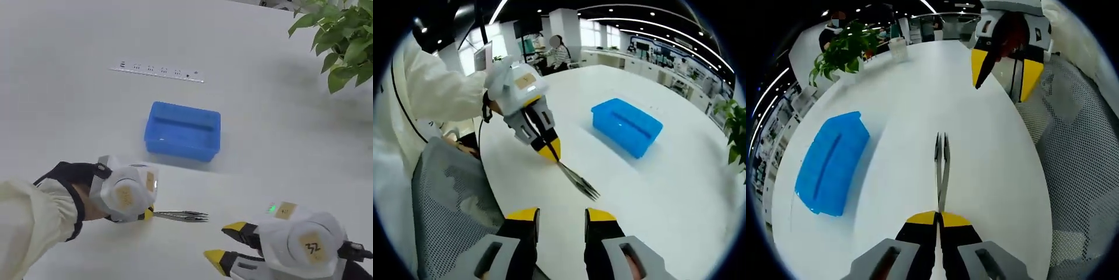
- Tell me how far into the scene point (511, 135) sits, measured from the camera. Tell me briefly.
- About 34.0 centimeters from the camera.
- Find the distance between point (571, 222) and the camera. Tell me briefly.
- 17.8 centimeters, roughly.
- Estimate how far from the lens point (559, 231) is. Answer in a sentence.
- The depth is 16.9 centimeters.
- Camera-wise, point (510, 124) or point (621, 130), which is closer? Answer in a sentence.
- I'd say point (510, 124).
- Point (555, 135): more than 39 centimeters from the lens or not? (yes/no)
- No.
